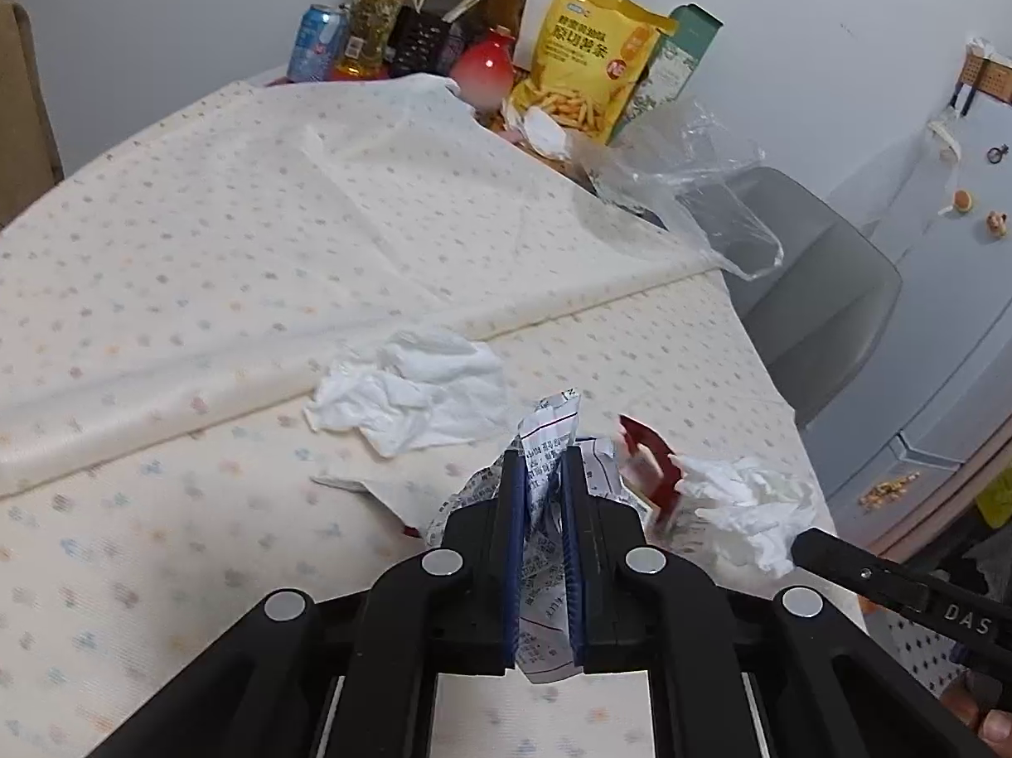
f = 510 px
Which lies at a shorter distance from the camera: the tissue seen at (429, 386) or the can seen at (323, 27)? The tissue sits closer.
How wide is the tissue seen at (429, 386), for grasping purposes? 5.9 cm wide.
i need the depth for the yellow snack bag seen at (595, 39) The camera is 72.1 cm from the yellow snack bag seen at (595, 39).
